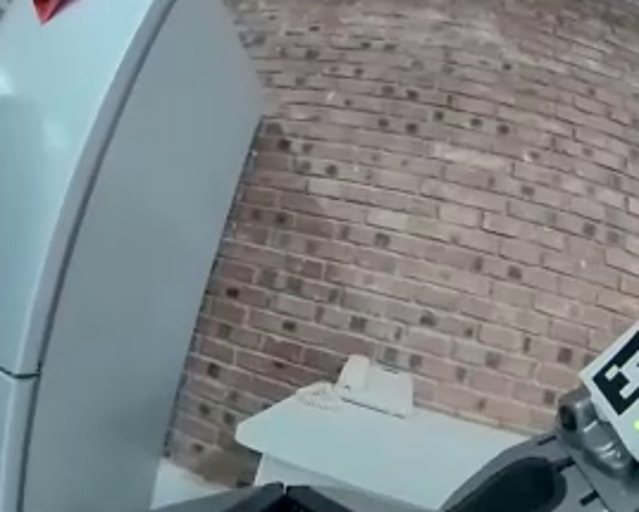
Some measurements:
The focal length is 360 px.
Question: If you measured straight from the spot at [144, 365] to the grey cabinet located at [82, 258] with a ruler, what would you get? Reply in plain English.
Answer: The distance is about 323 millimeters.

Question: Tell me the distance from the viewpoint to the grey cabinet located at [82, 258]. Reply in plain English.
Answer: 490 millimeters.

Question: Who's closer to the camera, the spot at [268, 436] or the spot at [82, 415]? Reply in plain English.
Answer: The spot at [268, 436], I think.

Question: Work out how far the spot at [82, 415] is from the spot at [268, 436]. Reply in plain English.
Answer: 426 millimeters

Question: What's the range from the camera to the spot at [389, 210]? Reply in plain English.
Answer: The spot at [389, 210] sits about 984 millimeters away.

